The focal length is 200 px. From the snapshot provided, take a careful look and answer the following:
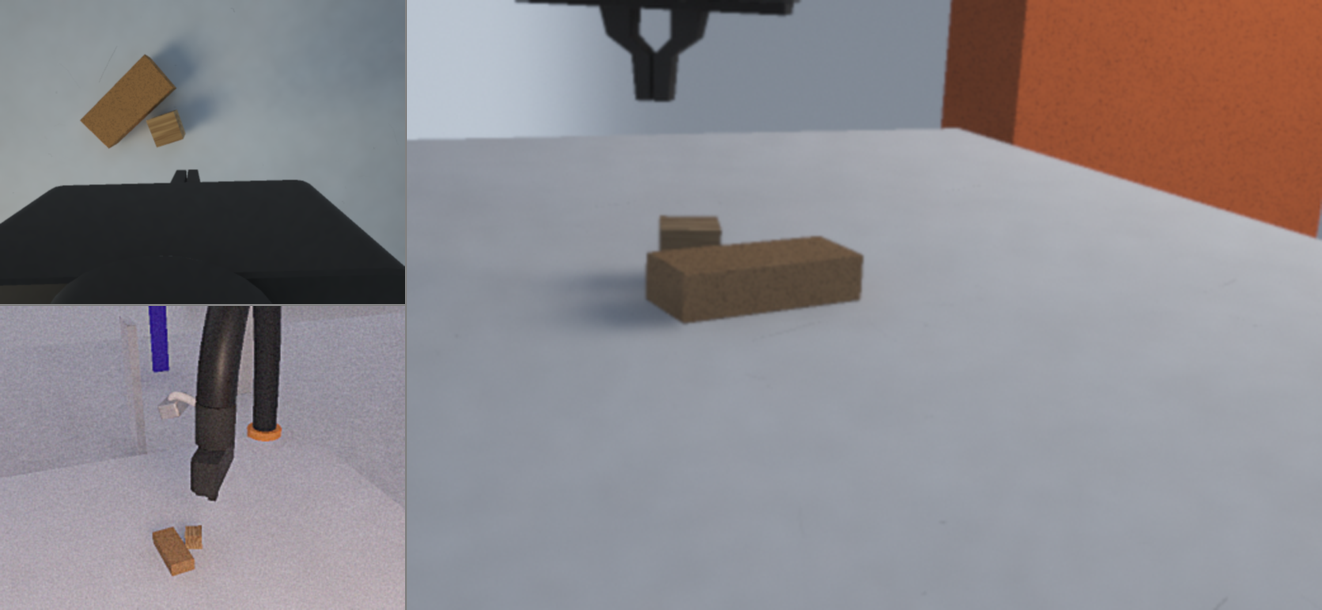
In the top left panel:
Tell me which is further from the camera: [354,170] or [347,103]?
[354,170]

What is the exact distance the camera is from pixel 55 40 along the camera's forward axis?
0.206 meters

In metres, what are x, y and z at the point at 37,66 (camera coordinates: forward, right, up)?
(0.213, -0.176, 0.091)

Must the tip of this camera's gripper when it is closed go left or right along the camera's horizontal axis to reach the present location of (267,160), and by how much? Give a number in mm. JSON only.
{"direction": "right", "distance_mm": 90}

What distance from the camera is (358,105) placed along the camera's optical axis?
22.2 cm

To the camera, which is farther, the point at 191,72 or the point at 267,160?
the point at 267,160

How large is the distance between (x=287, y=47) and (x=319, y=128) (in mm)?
96

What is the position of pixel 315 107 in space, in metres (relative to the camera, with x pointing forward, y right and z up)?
(0.223, 0.125, 0.050)

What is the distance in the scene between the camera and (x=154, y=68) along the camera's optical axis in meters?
0.191

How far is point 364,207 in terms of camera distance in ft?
0.846

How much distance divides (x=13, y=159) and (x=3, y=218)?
0.297ft

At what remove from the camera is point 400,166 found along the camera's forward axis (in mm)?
242

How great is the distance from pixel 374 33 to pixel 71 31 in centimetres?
30.6

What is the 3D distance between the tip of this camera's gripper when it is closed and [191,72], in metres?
0.119

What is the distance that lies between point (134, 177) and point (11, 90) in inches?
6.35

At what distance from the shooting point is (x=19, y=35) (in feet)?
0.672

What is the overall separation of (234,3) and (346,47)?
0.123 meters

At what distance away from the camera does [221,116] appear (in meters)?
0.226

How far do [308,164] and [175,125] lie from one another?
165 millimetres

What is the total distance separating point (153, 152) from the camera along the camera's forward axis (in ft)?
0.784

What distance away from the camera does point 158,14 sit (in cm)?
19.9

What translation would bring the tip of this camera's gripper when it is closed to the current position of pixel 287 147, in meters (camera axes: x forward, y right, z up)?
(0.080, 0.112, 0.025)

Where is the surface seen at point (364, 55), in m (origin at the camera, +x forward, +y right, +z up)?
(0.208, 0.168, 0.100)
